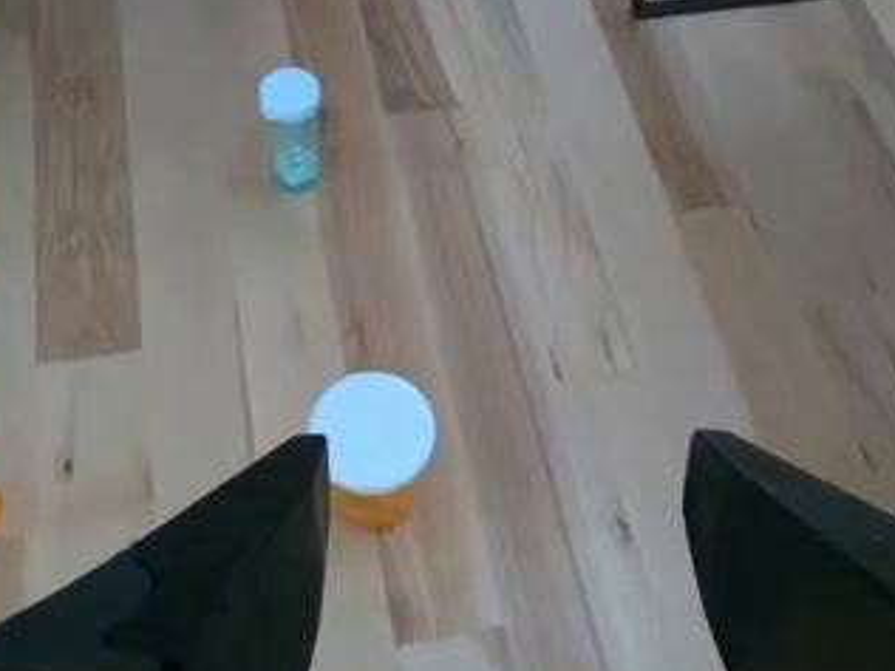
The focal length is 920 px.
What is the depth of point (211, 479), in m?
0.384
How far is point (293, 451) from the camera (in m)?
0.099
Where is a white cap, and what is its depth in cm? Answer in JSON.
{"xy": [372, 411], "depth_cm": 33.1}
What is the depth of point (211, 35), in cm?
49.8
